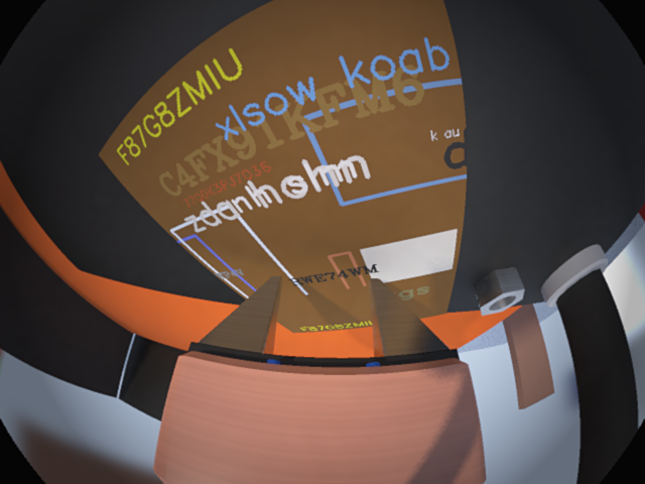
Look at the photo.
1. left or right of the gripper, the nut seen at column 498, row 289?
right
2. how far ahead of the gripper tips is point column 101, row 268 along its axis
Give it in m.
Approximately 0.030 meters.
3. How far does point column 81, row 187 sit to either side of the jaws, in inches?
Looks like 6.6 inches left.
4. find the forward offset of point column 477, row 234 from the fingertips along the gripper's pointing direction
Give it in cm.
About 1.3 centimeters.
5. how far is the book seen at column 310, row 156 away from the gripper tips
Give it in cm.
I estimate 6.6 centimeters.
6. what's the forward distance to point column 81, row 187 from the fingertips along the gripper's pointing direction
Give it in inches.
It's 0.5 inches.
